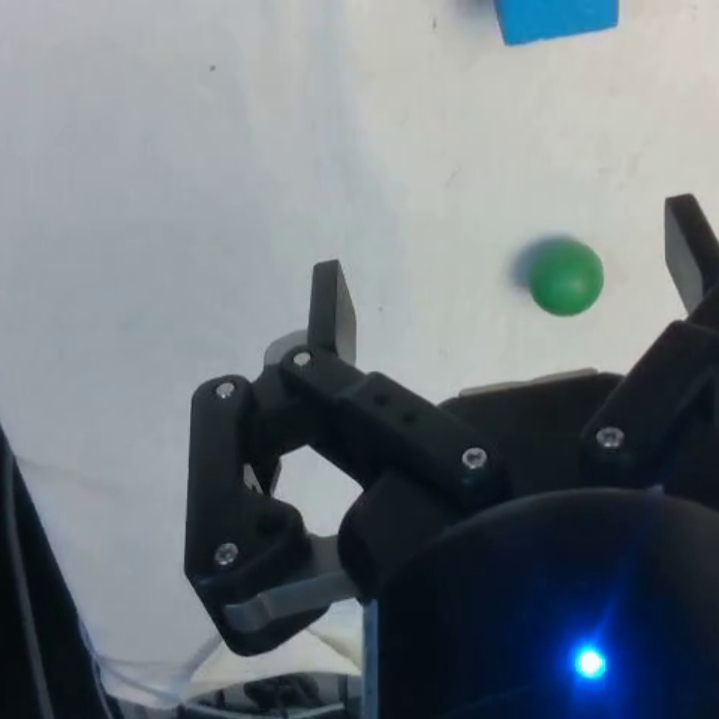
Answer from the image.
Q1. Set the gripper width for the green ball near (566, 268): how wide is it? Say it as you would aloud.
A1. forty millimetres

